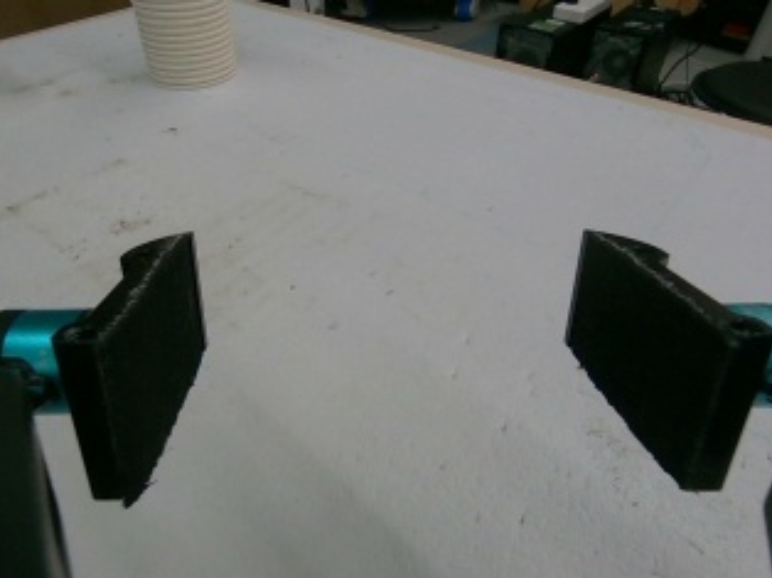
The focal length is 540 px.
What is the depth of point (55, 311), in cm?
8.7
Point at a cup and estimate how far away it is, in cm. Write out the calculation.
Location: (183, 25)
Endpoints: (143, 44), (232, 44)
Apparent size = 232 − 143 = 89 px
Real size ≈ 6.8 cm
Distance = focal length × real size ÷ apparent size = 540 × 6.8 ÷ 89 = 41.3 cm
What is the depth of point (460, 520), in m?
0.16
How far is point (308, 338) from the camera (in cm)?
22.2
